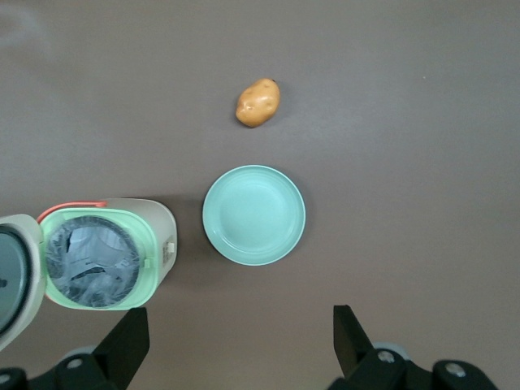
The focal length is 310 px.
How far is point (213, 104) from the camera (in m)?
0.61
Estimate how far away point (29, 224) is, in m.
0.44
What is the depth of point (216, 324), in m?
0.66
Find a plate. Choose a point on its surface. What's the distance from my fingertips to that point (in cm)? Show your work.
Where the fingertips would meet: pixel (243, 303), depth ~ 15.5 cm
Plate: pixel (253, 210), depth ~ 62.6 cm
Forward = object depth - fingertip depth = 62.6 - 15.5 = 47.1 cm
Right of the fingertips ~ -1.0 cm
Down from the fingertips ~ -2.3 cm
Distance = sqrt(forward**2 + right**2 + down**2) = sqrt(47.1**2 + (-1.0)**2 + (-2.3)**2) = 47.2 cm
